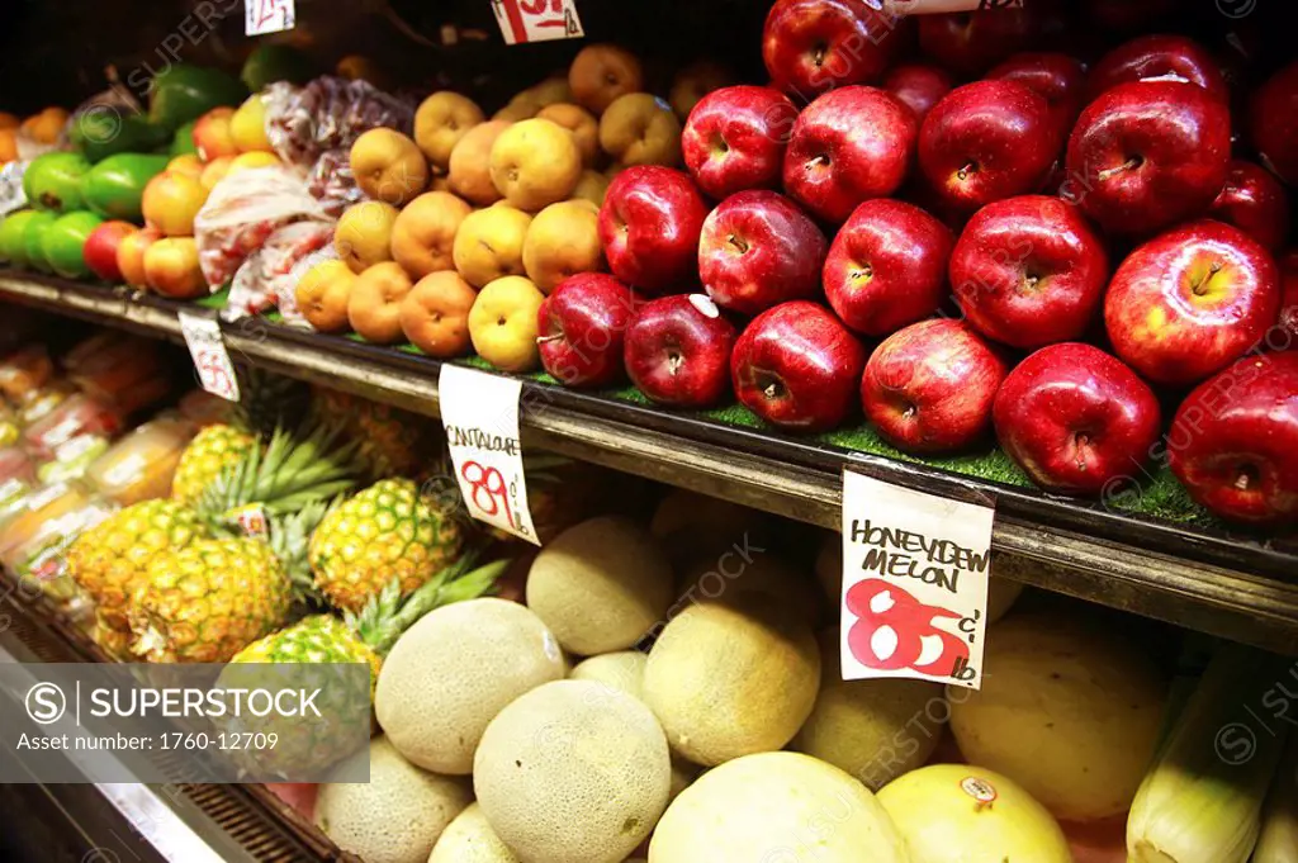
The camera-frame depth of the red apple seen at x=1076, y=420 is 43.4 cm.
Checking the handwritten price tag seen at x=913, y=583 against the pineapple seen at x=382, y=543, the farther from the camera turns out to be the pineapple.
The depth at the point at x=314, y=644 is 80.2 cm.
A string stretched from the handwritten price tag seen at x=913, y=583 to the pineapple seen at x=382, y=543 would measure 51.7 cm.
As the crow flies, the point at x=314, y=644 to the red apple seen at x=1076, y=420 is 58.6 cm.
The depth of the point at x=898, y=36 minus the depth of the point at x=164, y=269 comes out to -40.3 cm.
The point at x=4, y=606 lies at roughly 103.8 cm from the camera.
